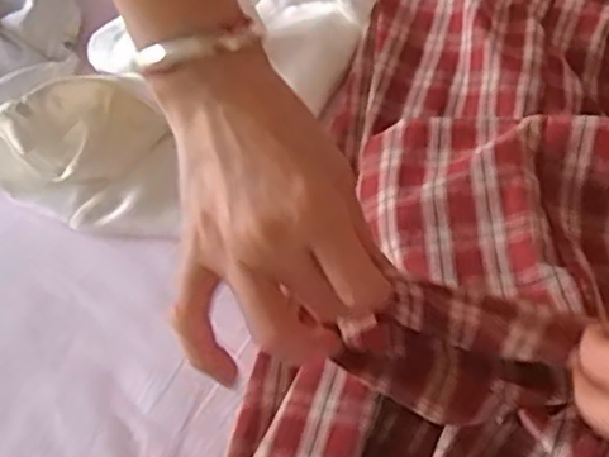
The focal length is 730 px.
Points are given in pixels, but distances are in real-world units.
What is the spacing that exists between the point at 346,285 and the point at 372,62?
12.33 inches

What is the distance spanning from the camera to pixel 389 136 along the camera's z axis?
50.6cm

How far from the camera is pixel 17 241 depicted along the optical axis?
575mm

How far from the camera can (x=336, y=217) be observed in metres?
0.320

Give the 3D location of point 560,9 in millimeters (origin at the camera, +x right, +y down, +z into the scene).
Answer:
(217, -186, 580)

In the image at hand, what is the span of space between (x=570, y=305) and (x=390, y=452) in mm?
152

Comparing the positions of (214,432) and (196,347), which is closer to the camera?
(196,347)

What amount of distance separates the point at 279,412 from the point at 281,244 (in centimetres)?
18.9

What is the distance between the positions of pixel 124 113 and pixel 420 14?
24.9 centimetres

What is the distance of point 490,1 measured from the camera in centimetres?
59.0

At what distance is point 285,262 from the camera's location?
320mm

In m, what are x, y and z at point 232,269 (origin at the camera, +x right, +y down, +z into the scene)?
(-0.028, 0.016, 0.327)

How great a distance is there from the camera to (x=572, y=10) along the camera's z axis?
1.894 ft

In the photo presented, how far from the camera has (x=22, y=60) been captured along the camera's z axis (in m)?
0.631

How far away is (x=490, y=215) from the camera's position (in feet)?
1.420

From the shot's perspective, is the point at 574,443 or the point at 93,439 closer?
the point at 574,443

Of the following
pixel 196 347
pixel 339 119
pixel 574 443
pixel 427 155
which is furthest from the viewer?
pixel 339 119

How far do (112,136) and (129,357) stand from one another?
0.548 ft

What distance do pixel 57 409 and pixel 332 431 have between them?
0.583ft

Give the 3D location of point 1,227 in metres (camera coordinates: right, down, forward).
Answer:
(-0.212, -0.004, 0.584)

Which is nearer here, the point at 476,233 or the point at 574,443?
the point at 574,443

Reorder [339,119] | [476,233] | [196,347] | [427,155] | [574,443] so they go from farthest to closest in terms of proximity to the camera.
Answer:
[339,119]
[427,155]
[476,233]
[574,443]
[196,347]

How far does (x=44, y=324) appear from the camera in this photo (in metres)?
0.538
